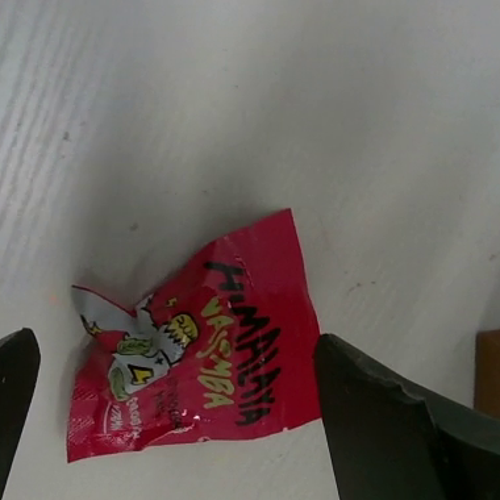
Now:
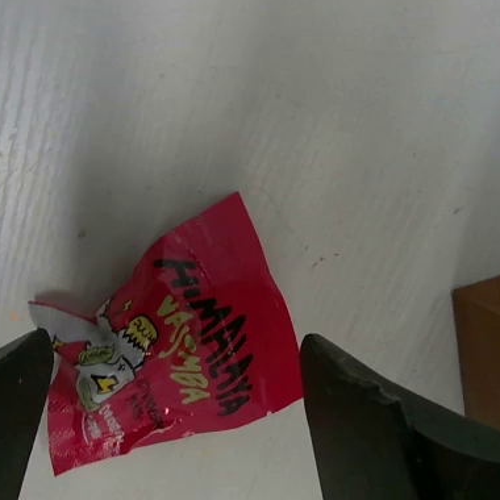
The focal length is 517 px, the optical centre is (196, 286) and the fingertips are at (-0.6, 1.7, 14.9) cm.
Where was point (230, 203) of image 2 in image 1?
[282, 218]
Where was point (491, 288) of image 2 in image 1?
out of view
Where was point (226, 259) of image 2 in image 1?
[271, 271]
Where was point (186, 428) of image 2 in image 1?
[202, 432]
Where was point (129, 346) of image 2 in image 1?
[169, 341]
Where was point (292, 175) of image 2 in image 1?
[341, 200]
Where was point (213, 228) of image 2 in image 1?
[263, 239]
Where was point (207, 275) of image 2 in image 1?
[252, 283]
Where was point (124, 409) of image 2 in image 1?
[148, 405]
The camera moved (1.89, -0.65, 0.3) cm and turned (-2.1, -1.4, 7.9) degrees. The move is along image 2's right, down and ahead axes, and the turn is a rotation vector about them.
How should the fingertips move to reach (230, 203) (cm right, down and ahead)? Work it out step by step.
Same point in image 1: (282, 218)
Lens distortion: small
Corrected for the turn = (282, 218) rotated by (2.1, 1.4, -7.9) degrees = (284, 186)
Shift in x = 284 - 230 = 54 px
Pixels from centre = 284 - 196 = 88 px
Depth = (focal length * move right - pixels from centre * move ahead) / shift = (517 * 1.89 - 88 * 0.3) / 54 = (977.13 - 26.4) / 54 = 950.73 / 54 = 17.6 cm
Right of the camera = (x - centre x) * depth / focal length = (230 - 196) * 17.6 / 517 = 1.2 cm
Down from the camera = (y - centre y) * depth / focal length = (203 - 286) * 17.6 / 517 = -2.8 cm
Offset = (right, down, depth) - fingertips = (1.2, -2.8, 17.6) - (-0.6, 1.7, 14.9) = (1.8, -4.5, 2.7) cm
Is that point where the fingertips would close? no
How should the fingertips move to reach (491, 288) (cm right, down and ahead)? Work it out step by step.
Same point in image 1: out of view, so can't triangulate
Estimated depth: about 19.5 cm
Right of the camera = (x - centre x) * depth / focal length = (491 - 196) * 19.5 / 517 = 11.1 cm
Down from the camera = (y - centre y) * depth / focal length = (288 - 286) * 19.5 / 517 = 0.1 cm
Offset = (right, down, depth) - fingertips = (11.1, 0.1, 19.5) - (-0.6, 1.7, 14.9) = (11.7, -1.6, 4.6) cm
Is that point where the fingertips would close? no
